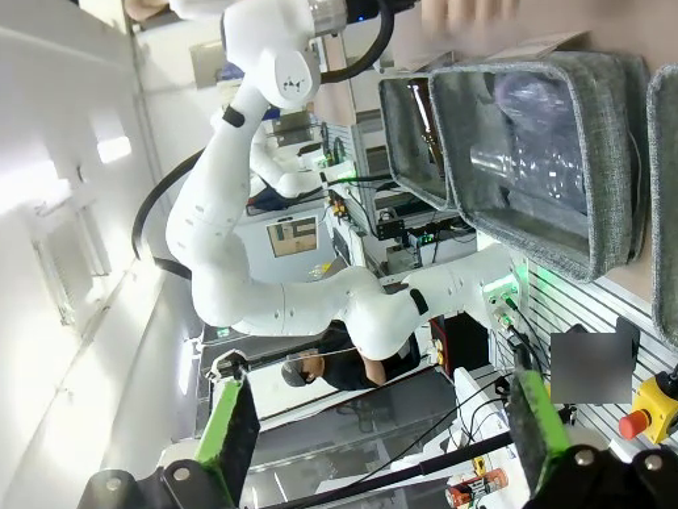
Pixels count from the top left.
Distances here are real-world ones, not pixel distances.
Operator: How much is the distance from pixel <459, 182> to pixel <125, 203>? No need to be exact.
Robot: 401 centimeters
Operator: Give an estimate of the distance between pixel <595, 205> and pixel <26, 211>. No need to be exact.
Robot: 287 centimeters
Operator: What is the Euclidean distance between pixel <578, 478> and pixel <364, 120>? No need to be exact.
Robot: 241 centimeters
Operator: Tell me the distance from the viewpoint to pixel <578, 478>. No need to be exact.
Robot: 8 centimeters
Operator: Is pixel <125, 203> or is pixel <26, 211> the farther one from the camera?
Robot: pixel <125, 203>
